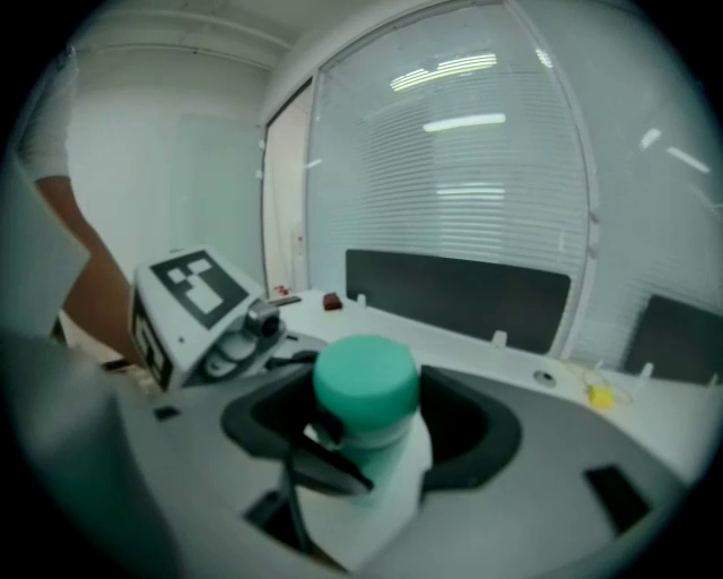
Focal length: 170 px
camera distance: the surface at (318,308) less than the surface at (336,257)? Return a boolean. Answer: true
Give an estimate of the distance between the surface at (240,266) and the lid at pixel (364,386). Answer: 74.9in
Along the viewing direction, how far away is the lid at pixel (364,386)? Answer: 2.7in
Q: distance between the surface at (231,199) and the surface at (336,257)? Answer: 55.3in
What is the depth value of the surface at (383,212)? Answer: 25.0in
